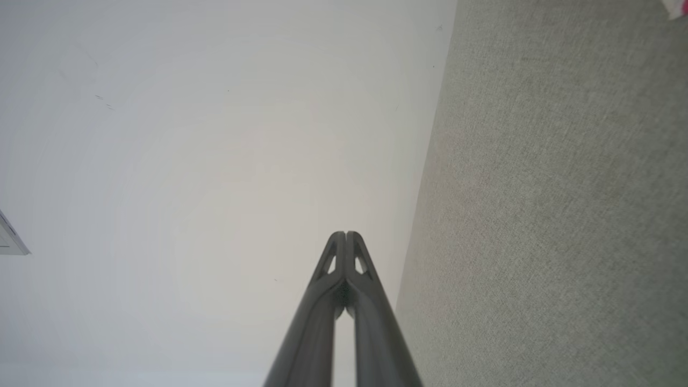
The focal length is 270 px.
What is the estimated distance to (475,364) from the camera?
22.2cm

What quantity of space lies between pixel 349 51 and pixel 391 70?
0.291ft

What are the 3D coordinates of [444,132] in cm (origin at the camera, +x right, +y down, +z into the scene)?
(11.4, -9.3, 30.2)

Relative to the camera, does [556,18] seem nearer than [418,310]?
Yes

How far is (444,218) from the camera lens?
0.947 feet

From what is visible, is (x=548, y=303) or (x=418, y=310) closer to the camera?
(x=548, y=303)

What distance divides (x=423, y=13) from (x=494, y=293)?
52.7cm

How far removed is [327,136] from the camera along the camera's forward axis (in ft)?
1.768

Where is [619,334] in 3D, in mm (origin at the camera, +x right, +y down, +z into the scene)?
(127, 56, 116)

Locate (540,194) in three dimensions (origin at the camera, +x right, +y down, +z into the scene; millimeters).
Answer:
(120, -12, 159)

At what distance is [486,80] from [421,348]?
0.315 meters

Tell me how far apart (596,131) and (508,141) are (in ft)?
0.209

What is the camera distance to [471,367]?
228 millimetres

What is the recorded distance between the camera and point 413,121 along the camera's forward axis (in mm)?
566

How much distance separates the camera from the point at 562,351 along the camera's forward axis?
0.144 meters

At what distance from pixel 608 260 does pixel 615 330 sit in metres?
0.033

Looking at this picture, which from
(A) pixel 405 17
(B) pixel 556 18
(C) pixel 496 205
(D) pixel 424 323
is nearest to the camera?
(B) pixel 556 18

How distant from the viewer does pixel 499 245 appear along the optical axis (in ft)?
0.643

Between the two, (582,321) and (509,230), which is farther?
(509,230)

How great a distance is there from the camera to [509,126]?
18.8cm

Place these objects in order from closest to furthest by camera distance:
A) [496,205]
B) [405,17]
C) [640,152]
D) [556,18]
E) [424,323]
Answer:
[640,152] < [556,18] < [496,205] < [424,323] < [405,17]

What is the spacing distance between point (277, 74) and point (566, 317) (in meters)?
0.525

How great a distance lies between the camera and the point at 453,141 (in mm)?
277
